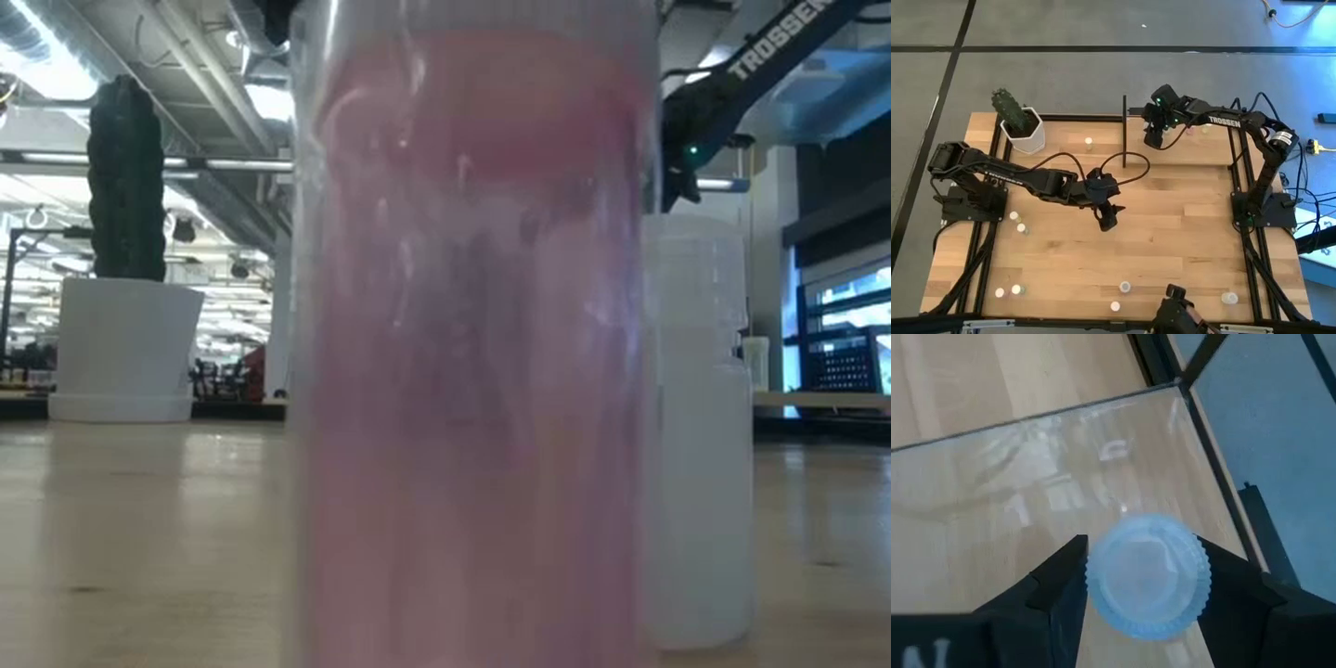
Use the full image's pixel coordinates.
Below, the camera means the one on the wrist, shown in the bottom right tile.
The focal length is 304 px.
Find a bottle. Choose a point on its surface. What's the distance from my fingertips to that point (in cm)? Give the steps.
Where the fingertips would meet: pixel (1135, 551), depth ≈ 10.9 cm
Bottle: pixel (1149, 576), depth ≈ 8.0 cm
Ahead = object depth − fingertip depth = 8.0 − 10.9 = -2.9 cm
Right of the fingertips ≈ 0.1 cm
Down from the fingertips ≈ 0.2 cm
Total distance = √(ahead² + right² + down²) = √((-2.9)² + 0.1² + 0.2²) = 2.9 cm
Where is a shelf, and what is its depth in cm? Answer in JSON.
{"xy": [951, 510], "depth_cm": 14.4}
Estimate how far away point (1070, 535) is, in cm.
15.0
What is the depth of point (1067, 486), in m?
0.155
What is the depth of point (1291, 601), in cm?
6.3
